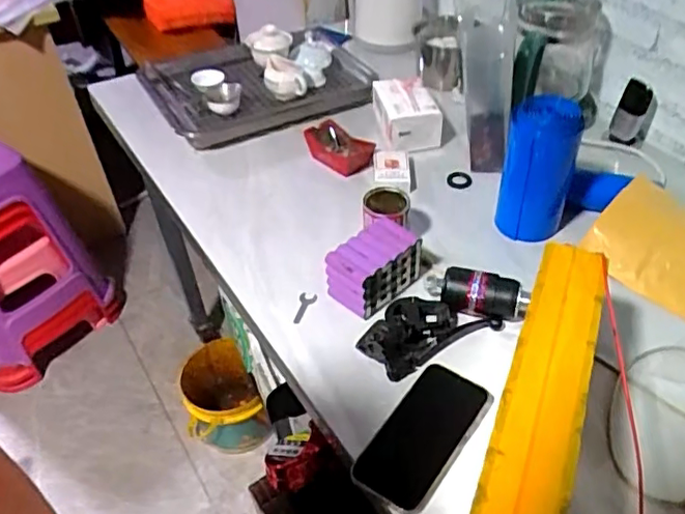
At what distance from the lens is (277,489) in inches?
29.53

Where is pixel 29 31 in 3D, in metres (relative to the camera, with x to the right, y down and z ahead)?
(-0.798, -0.577, 1.647)

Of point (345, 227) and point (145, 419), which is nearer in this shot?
point (345, 227)

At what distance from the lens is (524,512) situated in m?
0.412

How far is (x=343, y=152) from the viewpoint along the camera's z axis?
99.4 cm

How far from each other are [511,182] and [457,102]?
1.288ft

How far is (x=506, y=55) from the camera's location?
82.1cm

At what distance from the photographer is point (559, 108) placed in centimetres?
77.4

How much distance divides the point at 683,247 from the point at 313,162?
0.586 meters

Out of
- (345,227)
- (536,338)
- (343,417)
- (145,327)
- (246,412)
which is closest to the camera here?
(536,338)

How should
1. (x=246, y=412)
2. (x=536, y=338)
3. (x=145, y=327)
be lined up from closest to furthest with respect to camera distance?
(x=536, y=338) < (x=246, y=412) < (x=145, y=327)

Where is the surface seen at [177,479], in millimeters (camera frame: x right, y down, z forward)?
(-374, 508, 1411)

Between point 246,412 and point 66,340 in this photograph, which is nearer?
point 246,412

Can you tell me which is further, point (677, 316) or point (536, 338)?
point (677, 316)

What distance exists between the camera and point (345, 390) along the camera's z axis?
2.213 feet

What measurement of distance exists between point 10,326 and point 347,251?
1.195 meters

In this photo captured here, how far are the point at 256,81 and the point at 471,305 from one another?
68.7 centimetres

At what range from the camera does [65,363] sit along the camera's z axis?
1681mm

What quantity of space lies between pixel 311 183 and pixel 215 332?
28.63 inches

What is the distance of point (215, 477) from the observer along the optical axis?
1409 millimetres

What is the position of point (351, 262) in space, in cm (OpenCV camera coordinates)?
(1.2, 0.7, 71.1)

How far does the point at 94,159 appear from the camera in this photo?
1.909 metres

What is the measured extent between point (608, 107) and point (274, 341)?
714 mm
